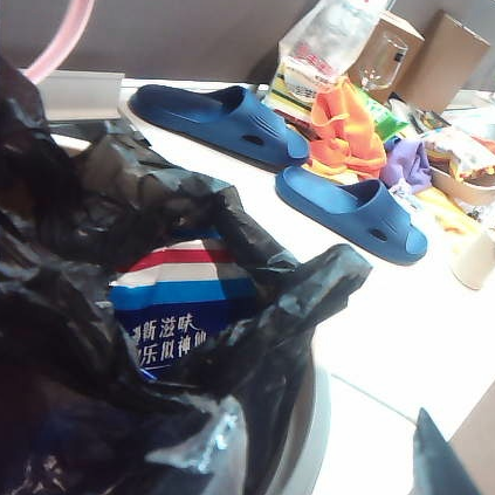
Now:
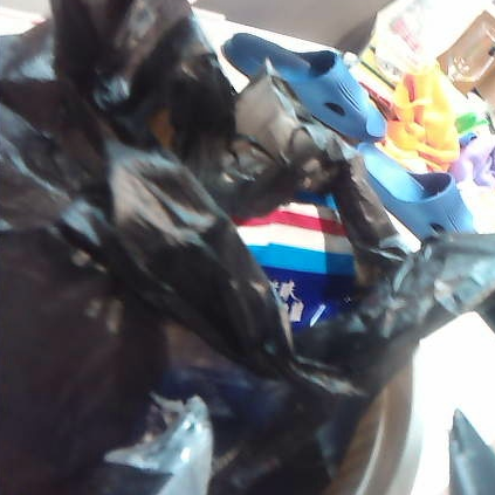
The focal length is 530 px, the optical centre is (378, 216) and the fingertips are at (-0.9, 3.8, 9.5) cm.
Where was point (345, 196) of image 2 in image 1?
[225, 225]
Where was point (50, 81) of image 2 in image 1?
out of view
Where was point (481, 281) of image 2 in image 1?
[322, 283]
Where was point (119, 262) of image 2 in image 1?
out of view
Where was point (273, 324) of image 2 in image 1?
[120, 356]
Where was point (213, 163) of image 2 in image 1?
[65, 221]
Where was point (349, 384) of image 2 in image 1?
[205, 396]
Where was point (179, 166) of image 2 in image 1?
[0, 231]
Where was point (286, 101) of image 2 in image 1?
[129, 154]
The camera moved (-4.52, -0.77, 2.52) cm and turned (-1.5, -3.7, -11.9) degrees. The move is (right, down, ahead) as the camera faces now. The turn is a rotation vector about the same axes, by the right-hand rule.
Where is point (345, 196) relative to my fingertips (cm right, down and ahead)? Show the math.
Same point in image 1: (225, 225)
Lens distortion: small
Without the rotation = (225, 225) rotated by (1.5, 3.7, 11.9) degrees = (264, 183)
Parallax in x = 264 − 345 = -81 px
Pixels from centre = 264 − 378 = -114 px
Depth = (focal length × move right − pixels from centre × move ahead) ÷ parallax = (530 × (-4.52) − (-114) × 2.52) ÷ (-81) = (-2395.6 − (-287.28)) ÷ (-81) = -2108.32 ÷ (-81) = 26.0 cm
Right of the camera = (x − centre x) × depth ÷ focal length = (345 − 378) × 26.0 ÷ 530 = -1.6 cm
Down from the camera = (y − centre y) × depth ÷ focal length = (196 − 216) × 26.0 ÷ 530 = -1.0 cm
From the fingertips = (right, down, depth) − fingertips = (-1.6, -1.0, 26.0) − (-0.9, 3.8, 9.5) = (-0.7, -4.8, 16.5) cm
Between the fingers? no
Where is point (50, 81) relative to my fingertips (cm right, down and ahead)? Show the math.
Same point in image 1: out of view, so can't triangulate
Depth by eye ≈ 18.0 cm
Right of the camera = (x − centre x) × depth ÷ focal length = (50 − 378) × 18.0 ÷ 530 = -11.1 cm
Down from the camera = (y − centre y) × depth ÷ focal length = (81 − 216) × 18.0 ÷ 530 = -4.6 cm
From the fingertips = (right, down, depth) − fingertips = (-11.1, -4.6, 18.0) − (-0.9, 3.8, 9.5) = (-10.2, -8.4, 8.5) cm
Between the fingers? no
